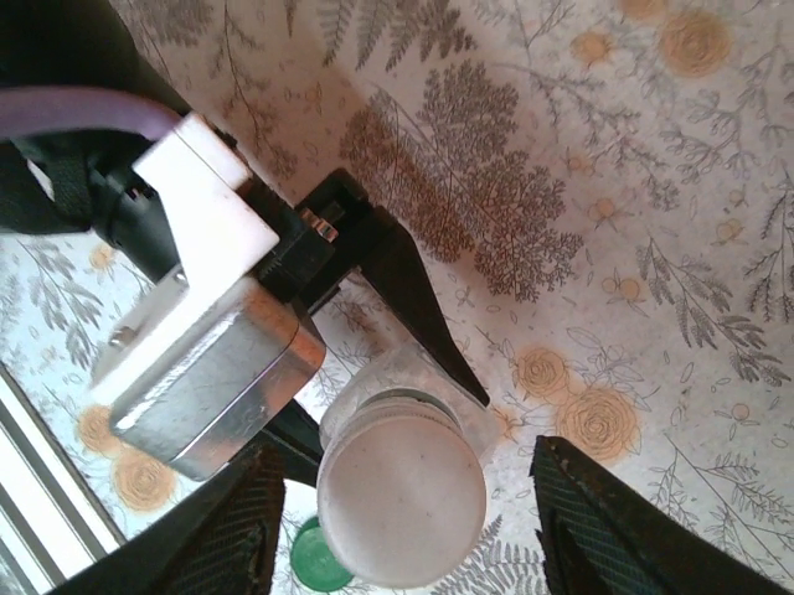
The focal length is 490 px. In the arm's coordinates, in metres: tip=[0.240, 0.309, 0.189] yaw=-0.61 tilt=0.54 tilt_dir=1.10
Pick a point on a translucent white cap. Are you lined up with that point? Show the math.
Translucent white cap: at (400, 496)
Going straight down, the gripper lands at: (411, 453)
Gap right in the picture ≈ -0.002 m
Gap up in the picture ≈ -0.009 m
Picture right, in the arm's axes = (cos(yaw), sin(yaw)) = (cos(-0.61), sin(-0.61)) = (0.820, -0.573)
Picture up, in the arm's axes = (-sin(yaw), cos(yaw)) = (0.573, 0.820)
Move = gap right * picture right + gap up * picture up = -0.002 * (0.820, -0.573) + (-0.009) * (0.573, 0.820) = (-0.007, -0.006) m
Goal = tip + move = (0.240, 0.309) + (-0.007, -0.006) = (0.233, 0.303) m
Length of the move = sqrt((-0.007)^2 + (-0.006)^2) = 0.009 m
Lined up (within 0.02 m)? 0.009 < 0.02, so yes
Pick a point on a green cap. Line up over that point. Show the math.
Green cap: at (316, 560)
Going straight down, the gripper lands at: (411, 453)
Gap right in the picture ≈ -0.066 m
Gap up in the picture ≈ -0.101 m
Picture right, in the arm's axes = (cos(yaw), sin(yaw)) = (cos(-0.61), sin(-0.61)) = (0.820, -0.573)
Picture up, in the arm's axes = (-sin(yaw), cos(yaw)) = (0.573, 0.820)
Move = gap right * picture right + gap up * picture up = -0.066 * (0.820, -0.573) + (-0.101) * (0.573, 0.820) = (-0.112, -0.045) m
Goal = tip + move = (0.240, 0.309) + (-0.112, -0.045) = (0.128, 0.264) m
Length of the move = sqrt((-0.112)^2 + (-0.045)^2) = 0.121 m
Already lined up (within 0.02 m)? 0.121 >= 0.02, so no
